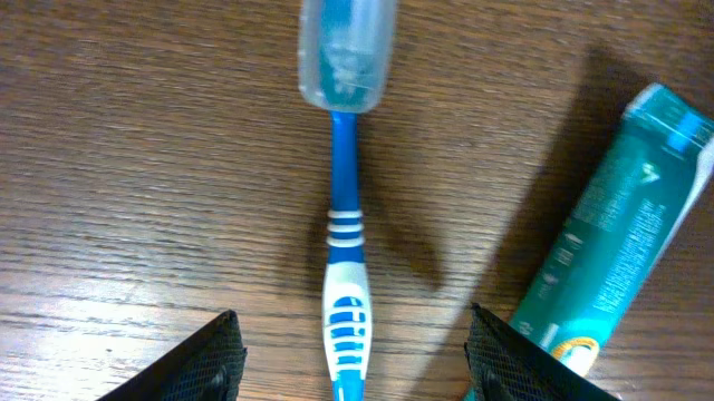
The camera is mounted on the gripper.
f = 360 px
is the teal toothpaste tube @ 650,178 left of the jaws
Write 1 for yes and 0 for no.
0
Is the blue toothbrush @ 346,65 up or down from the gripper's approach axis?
up
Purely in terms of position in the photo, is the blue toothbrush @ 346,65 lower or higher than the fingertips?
higher
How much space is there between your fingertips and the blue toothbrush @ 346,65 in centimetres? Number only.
6.5
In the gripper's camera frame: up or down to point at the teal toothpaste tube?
up
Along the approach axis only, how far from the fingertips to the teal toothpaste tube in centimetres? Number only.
1.0
